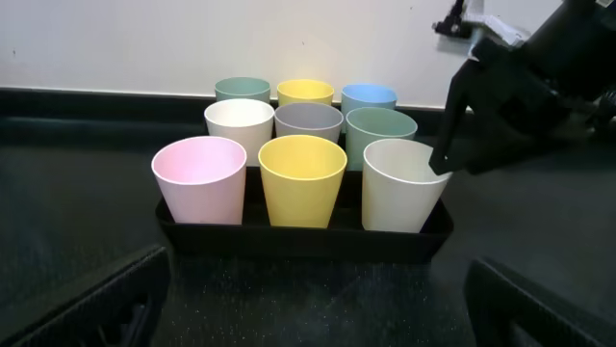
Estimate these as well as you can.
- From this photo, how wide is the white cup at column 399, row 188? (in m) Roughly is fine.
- 0.07 metres.
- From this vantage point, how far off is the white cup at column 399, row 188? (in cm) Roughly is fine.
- 27 centimetres.
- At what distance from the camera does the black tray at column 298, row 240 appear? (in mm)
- 279 millimetres.
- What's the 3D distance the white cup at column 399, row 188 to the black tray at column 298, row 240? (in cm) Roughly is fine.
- 10 centimetres.
